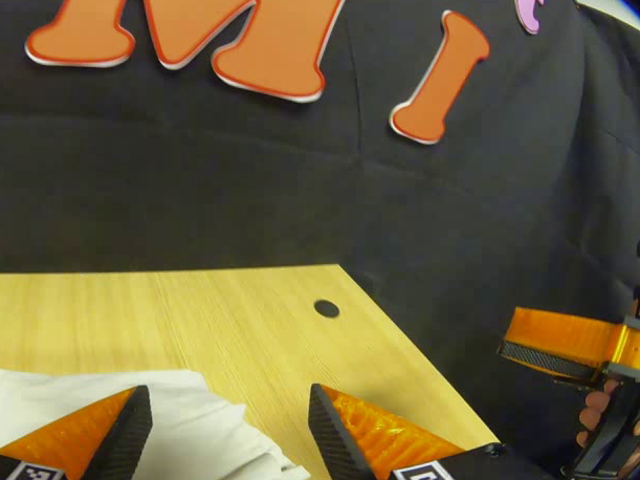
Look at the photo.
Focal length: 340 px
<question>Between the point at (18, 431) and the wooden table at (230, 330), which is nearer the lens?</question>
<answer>the point at (18, 431)</answer>
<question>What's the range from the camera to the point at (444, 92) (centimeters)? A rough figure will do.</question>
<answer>approximately 54 cm</answer>
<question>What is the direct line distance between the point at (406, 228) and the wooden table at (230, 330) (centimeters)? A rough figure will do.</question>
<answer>approximately 50 cm</answer>
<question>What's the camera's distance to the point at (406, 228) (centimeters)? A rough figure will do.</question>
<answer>approximately 80 cm</answer>
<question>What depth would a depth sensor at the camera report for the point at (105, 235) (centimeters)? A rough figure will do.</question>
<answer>approximately 45 cm</answer>
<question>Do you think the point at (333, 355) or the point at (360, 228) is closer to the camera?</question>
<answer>the point at (333, 355)</answer>
